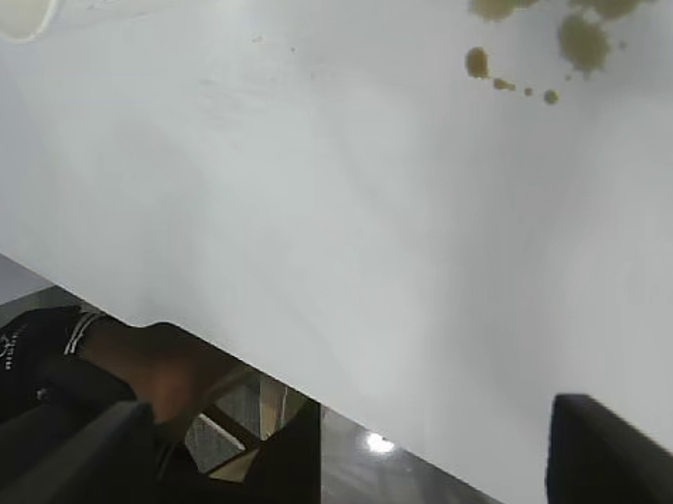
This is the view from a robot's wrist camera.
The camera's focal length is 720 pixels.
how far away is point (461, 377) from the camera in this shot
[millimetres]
361 mm

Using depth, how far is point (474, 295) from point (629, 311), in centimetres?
7.0 cm

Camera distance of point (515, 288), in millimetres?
331 mm

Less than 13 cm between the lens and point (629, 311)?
no

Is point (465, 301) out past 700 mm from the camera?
no

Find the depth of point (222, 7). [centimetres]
38.8 cm

